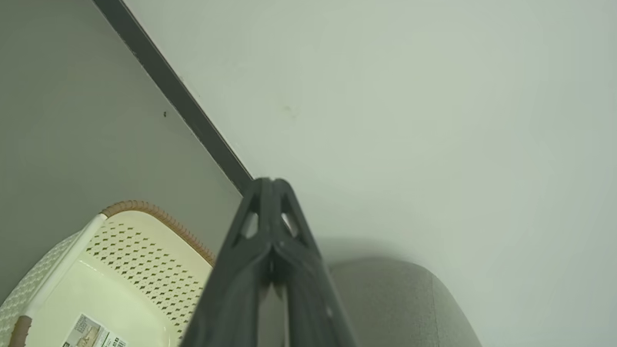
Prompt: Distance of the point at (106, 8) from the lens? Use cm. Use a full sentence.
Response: From the lens, the point at (106, 8) is about 64.0 cm away.

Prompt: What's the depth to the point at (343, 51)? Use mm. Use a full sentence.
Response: From the lens, the point at (343, 51) is about 627 mm away.

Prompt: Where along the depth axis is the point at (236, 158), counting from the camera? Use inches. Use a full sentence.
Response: The point at (236, 158) lies at roughly 31.1 in from the camera.

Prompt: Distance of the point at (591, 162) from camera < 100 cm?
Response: yes

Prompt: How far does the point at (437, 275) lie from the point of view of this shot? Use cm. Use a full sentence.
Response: Looking through the camera, the point at (437, 275) is about 87.3 cm away.

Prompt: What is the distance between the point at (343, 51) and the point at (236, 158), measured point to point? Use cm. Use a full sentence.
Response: A straight line from the point at (343, 51) to the point at (236, 158) would be 31.7 cm long.

